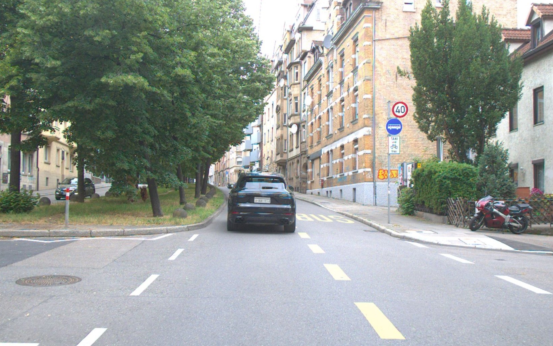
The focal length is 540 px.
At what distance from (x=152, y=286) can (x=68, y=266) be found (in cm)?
214

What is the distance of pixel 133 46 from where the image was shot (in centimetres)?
1525

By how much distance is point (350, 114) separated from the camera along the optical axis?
3717cm

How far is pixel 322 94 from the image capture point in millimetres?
46768

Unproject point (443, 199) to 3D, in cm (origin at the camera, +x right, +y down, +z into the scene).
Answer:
(605, 90, 1968)

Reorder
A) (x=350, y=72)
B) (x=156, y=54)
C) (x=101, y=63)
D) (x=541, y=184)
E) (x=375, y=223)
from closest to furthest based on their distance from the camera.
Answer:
(x=156, y=54)
(x=101, y=63)
(x=375, y=223)
(x=541, y=184)
(x=350, y=72)

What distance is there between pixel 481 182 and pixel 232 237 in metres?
11.3

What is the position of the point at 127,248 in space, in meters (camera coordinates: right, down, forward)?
(-3.10, 1.51, 11.28)

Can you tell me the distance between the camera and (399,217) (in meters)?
22.0

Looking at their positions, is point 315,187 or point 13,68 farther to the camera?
point 315,187

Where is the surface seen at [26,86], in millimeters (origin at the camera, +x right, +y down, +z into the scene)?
(-7692, -2539, 16580)

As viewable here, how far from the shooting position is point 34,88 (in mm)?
16124

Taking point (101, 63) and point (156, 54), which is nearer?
point (156, 54)

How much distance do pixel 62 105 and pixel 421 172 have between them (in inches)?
534

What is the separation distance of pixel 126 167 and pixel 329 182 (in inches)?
1145

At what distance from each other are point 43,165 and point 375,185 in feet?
107

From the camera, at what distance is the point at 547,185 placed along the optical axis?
76.3 feet

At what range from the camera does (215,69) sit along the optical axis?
75.0ft

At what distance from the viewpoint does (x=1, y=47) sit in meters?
16.5

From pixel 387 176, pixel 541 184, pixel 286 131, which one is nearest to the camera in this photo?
pixel 541 184

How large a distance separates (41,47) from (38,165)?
37.4 metres

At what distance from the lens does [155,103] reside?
61.5ft

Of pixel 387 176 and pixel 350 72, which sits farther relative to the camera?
pixel 350 72
